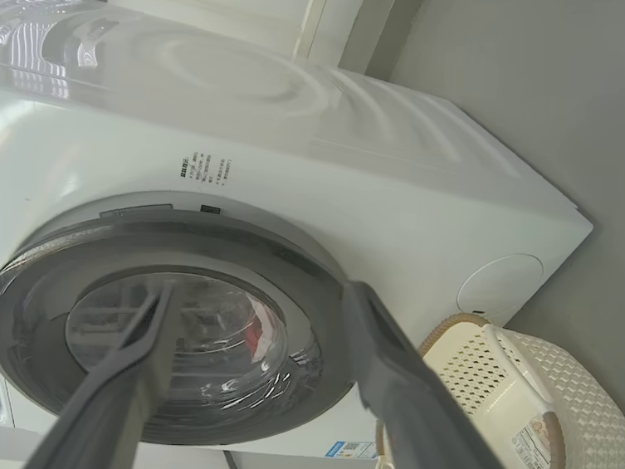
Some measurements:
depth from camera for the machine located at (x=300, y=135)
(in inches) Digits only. 17.8
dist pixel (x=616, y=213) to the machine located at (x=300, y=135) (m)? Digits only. 0.396
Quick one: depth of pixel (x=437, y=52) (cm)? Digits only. 100.0
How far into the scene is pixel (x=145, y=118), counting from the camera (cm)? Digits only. 36.1
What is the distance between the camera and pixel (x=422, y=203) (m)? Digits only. 0.463
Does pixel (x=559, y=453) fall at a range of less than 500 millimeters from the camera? Yes
